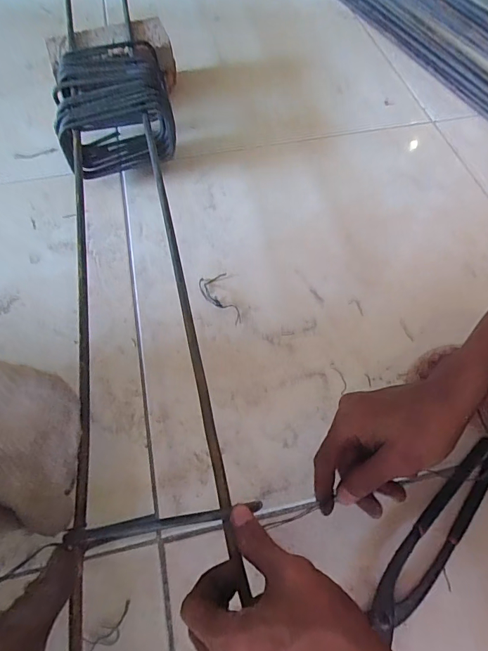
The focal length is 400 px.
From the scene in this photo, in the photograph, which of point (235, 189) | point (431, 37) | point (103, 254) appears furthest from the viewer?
point (431, 37)

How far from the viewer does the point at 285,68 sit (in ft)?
2.235

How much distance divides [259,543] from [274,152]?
51.6cm

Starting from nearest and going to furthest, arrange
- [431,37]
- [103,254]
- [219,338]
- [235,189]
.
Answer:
[219,338] → [103,254] → [235,189] → [431,37]

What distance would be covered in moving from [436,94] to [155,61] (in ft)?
1.473

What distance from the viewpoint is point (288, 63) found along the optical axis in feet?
2.270

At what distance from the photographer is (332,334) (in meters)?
0.458

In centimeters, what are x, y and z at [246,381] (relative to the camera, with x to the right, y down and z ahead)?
(0.3, 6.0, 43.1)

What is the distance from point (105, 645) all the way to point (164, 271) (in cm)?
35.6

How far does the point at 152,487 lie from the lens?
37.5cm

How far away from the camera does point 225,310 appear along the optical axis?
1.519ft

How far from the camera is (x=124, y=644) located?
32.2 cm

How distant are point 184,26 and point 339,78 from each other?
0.302 m

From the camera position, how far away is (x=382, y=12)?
713 mm

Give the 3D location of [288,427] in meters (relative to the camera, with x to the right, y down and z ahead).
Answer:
(0.045, 0.103, 0.408)

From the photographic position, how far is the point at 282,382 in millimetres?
429

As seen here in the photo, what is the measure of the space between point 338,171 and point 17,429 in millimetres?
526

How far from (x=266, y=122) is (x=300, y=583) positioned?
1.935 feet

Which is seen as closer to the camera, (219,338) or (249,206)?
(219,338)

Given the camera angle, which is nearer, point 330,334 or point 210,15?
point 330,334

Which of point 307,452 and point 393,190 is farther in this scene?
point 393,190

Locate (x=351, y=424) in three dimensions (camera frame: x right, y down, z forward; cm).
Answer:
(7.8, 7.2, 29.1)

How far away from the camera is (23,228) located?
509 millimetres
